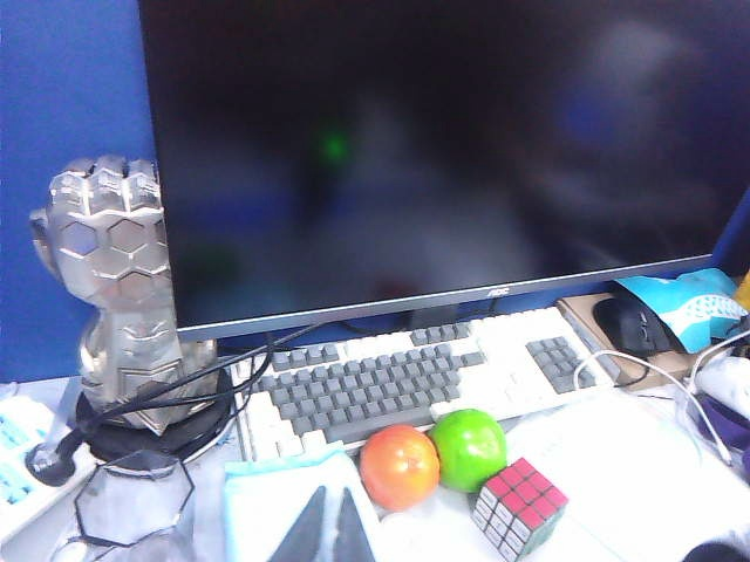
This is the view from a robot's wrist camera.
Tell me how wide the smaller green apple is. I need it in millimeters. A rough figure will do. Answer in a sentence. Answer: From the image, the width of the smaller green apple is estimated at 66 mm.
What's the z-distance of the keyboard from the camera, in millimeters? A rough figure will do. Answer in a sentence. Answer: The range from the camera to the keyboard is 601 mm.
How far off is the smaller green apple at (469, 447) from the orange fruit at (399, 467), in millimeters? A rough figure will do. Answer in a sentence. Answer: Taking depth into account, the orange fruit and the smaller green apple are 72 mm apart.
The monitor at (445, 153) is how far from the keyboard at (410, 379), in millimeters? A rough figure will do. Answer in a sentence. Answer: The direct distance between the keyboard and the monitor works out to 283 mm.
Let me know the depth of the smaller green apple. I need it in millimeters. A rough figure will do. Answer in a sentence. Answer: The smaller green apple appears at a camera distance of 503 mm.
